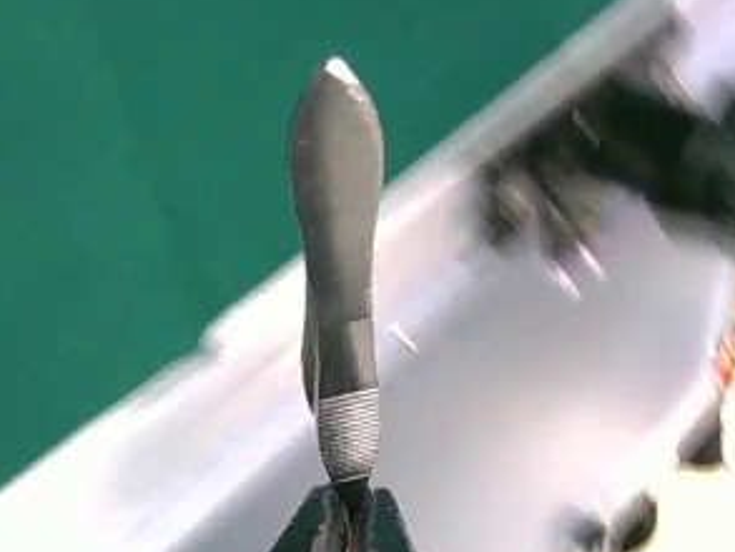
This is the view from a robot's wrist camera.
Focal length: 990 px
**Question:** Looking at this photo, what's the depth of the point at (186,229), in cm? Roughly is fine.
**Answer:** 38 cm

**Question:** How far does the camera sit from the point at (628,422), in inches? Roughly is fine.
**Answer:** 36 in

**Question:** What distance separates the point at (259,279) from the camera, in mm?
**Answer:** 427 mm

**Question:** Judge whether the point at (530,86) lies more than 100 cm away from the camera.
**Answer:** no

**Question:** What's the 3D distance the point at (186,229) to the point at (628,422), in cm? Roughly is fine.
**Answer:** 63 cm

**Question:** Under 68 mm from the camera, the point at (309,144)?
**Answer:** no

